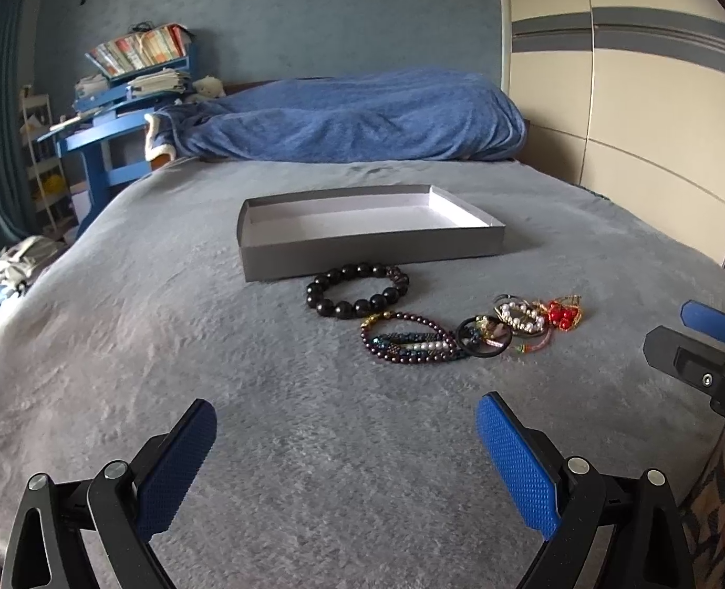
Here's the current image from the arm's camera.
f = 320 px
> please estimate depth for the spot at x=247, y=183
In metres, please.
0.681
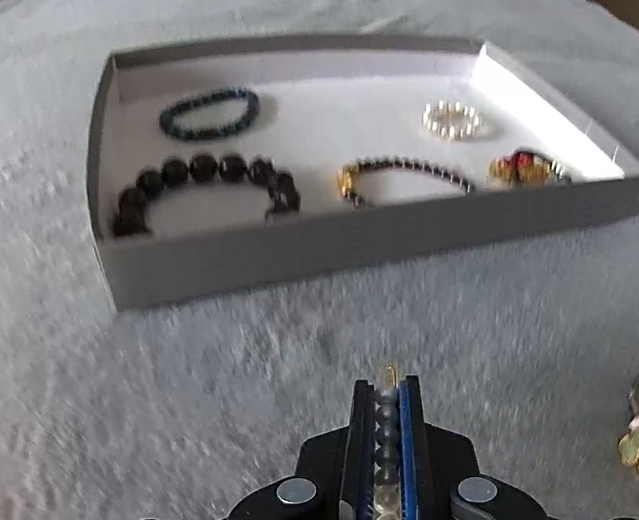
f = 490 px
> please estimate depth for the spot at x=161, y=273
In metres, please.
0.172
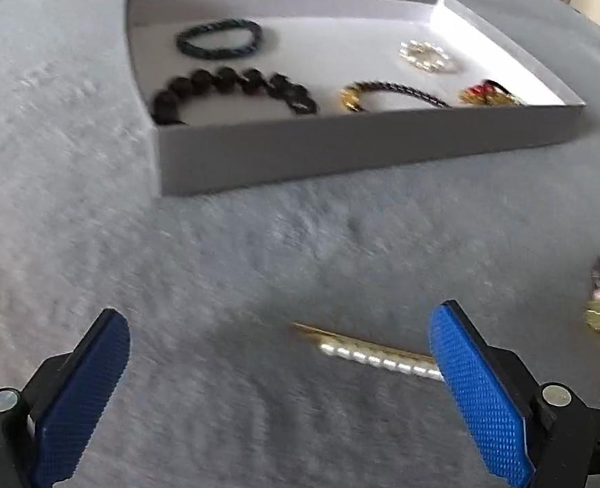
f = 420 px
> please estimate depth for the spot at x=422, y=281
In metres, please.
0.166
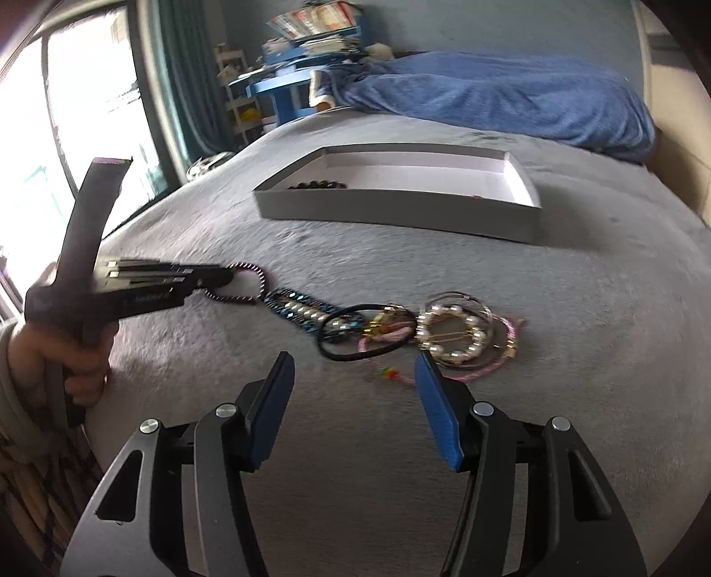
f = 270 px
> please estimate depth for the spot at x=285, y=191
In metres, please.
0.261
